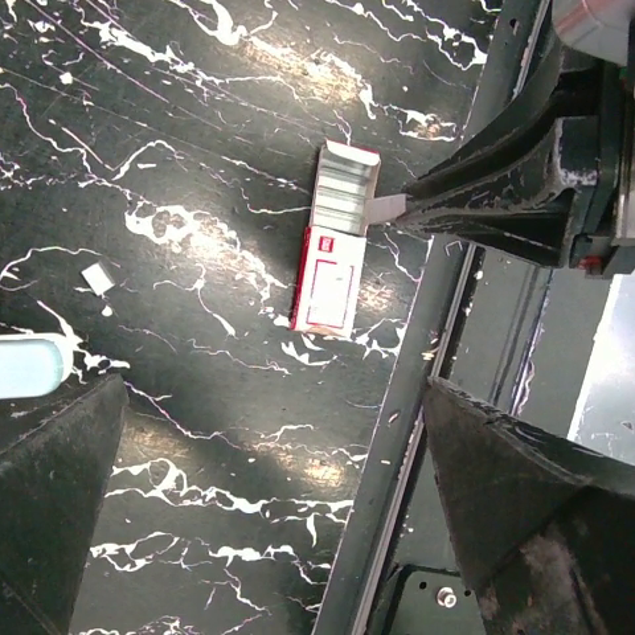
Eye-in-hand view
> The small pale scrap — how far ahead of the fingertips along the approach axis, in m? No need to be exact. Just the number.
0.14
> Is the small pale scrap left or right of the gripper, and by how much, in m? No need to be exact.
0.11 left
